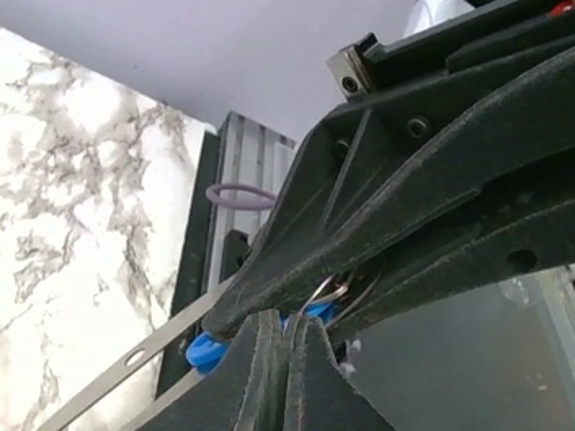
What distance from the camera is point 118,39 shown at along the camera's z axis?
728mm

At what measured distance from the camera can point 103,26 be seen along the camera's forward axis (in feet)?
2.359

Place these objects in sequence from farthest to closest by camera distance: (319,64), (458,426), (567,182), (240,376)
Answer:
(319,64)
(458,426)
(567,182)
(240,376)

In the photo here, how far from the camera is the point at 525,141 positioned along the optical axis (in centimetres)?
14.8

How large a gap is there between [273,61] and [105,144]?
0.724ft

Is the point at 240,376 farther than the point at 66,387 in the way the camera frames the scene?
No

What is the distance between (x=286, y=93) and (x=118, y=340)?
39.1 centimetres

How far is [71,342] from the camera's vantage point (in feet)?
1.555

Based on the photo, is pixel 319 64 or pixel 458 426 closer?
pixel 458 426

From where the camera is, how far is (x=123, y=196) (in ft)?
1.992

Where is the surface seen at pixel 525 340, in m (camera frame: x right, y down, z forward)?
(0.306, 0.160, 0.801)

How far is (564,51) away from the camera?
14.6 cm

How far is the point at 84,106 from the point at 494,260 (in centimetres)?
58.2

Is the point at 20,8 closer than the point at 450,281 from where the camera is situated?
No

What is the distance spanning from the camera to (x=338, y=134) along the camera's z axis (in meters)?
0.202

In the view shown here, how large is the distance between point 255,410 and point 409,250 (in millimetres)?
89

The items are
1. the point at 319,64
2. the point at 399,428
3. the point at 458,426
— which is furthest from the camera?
the point at 319,64

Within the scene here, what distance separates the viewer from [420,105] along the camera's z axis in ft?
0.584

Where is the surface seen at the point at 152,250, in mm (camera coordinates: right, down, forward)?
(-120, 32, 580)

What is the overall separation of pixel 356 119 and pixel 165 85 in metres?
0.603

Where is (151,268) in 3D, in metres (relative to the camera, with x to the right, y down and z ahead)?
(-0.119, 0.047, 0.564)

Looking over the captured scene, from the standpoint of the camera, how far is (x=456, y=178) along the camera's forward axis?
0.509ft

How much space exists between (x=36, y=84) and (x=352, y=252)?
57.9 centimetres
